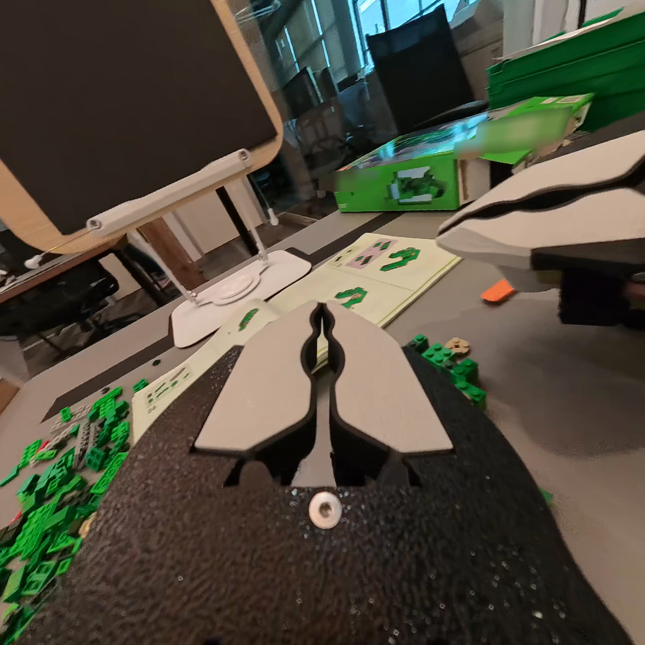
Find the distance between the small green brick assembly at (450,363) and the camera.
I'd estimate 18 cm.

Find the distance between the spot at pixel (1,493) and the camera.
I'd estimate 27 cm.

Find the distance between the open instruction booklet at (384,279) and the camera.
I'd estimate 32 cm.

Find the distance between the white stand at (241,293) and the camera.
I'd estimate 42 cm.

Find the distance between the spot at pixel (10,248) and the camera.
I'd estimate 193 cm.

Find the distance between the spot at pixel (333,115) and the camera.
I'd estimate 333 cm.

